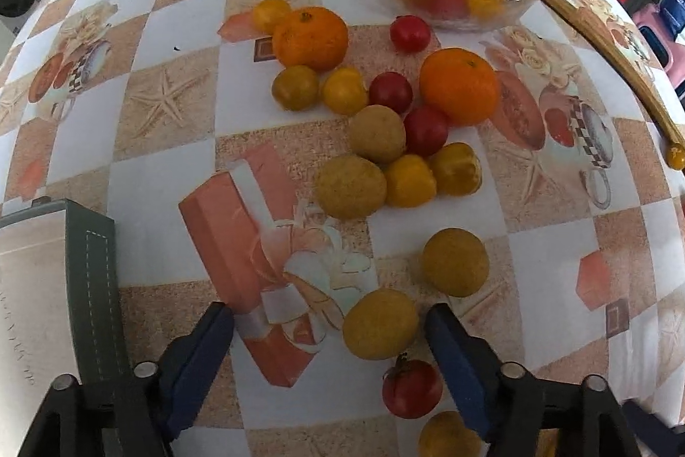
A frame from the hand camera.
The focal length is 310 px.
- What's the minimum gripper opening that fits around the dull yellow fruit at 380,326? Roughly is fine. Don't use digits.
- Three centimetres.
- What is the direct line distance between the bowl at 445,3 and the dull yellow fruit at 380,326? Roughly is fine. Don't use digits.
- Fifteen centimetres.
